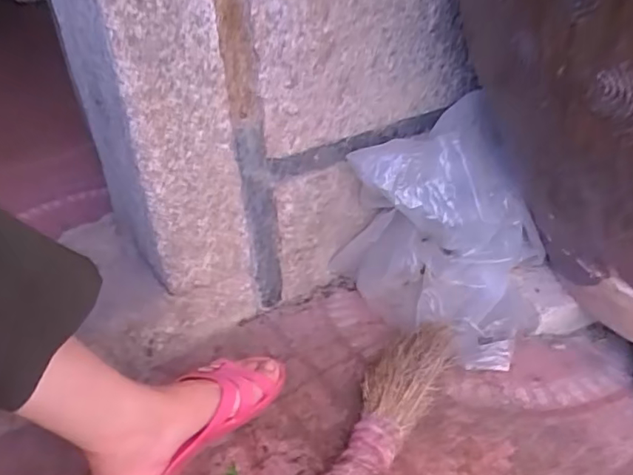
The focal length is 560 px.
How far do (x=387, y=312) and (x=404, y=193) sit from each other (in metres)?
0.15

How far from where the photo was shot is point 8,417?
599 mm

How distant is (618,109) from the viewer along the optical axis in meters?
0.39

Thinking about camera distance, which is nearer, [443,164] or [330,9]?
[330,9]

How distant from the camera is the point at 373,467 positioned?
48.4 centimetres

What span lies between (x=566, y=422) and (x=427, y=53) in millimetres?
465

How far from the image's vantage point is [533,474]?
0.51 metres

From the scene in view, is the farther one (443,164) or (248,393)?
(443,164)

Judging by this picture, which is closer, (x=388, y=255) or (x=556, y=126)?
(x=556, y=126)

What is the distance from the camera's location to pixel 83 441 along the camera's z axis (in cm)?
45.2

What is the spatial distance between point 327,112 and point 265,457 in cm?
38.3

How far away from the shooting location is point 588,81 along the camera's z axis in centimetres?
39.2

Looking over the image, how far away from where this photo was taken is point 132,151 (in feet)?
1.79

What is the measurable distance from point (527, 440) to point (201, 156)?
43.2cm

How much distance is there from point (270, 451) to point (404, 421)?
0.14 m

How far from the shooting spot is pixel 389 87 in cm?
69.7

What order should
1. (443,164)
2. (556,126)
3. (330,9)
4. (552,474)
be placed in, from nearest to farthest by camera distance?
1. (556,126)
2. (552,474)
3. (330,9)
4. (443,164)

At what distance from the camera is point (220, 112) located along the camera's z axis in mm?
565

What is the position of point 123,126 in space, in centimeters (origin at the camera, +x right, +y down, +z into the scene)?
(-18.5, -10.7, 53.6)

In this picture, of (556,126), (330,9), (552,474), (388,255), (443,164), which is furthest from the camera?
(388,255)

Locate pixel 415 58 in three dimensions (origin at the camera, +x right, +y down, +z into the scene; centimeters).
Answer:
(12.6, -22.7, 70.8)

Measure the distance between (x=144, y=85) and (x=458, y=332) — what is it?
0.44 meters

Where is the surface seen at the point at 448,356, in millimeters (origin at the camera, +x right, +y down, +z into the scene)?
(135, 122, 571)
